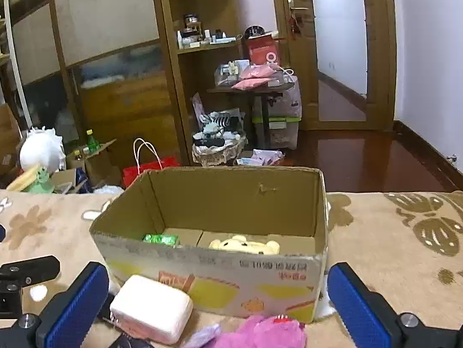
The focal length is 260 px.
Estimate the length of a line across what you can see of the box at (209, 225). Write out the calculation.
Physical size ≈ 17.8 cm
Edge pixels: (203, 310), (214, 167)
Size in the image = √((214 - 203)² + (310 - 167)²) = 143 px
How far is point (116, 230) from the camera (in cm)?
31.1
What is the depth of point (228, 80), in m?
1.246
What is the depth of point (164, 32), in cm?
112.4
